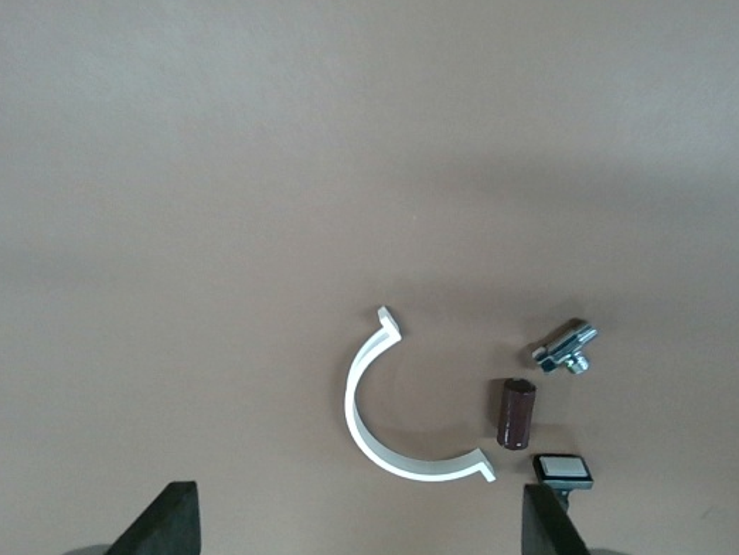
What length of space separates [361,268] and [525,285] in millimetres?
146

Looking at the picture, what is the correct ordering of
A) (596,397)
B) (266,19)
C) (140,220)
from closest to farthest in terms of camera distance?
1. (266,19)
2. (140,220)
3. (596,397)

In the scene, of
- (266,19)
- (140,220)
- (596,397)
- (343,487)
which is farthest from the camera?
(343,487)

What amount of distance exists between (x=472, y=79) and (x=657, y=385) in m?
0.33

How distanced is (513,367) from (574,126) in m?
0.22

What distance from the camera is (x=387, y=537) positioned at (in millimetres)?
558

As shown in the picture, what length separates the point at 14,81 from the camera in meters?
0.44

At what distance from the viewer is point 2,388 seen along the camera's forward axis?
1.698ft

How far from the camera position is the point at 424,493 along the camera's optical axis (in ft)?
1.78

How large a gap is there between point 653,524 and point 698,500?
2.07 inches

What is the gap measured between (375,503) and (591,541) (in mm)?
235

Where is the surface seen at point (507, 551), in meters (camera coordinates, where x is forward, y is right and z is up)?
(0.560, 0.147, -0.292)

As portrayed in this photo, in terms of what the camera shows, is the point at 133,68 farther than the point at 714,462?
No

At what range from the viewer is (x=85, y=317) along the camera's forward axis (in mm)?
496

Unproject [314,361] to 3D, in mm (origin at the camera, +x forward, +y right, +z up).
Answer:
(504, -49, -78)

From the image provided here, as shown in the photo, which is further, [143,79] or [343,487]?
[343,487]

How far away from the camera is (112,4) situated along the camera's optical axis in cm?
42.6

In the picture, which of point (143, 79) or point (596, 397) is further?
point (596, 397)

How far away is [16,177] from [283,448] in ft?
1.07

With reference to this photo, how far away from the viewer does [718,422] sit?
20.24 inches

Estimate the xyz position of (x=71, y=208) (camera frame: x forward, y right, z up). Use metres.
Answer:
(0.469, -0.247, 0.057)

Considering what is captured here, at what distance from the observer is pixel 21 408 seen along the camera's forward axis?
52.3 cm

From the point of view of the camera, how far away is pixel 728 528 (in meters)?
0.55
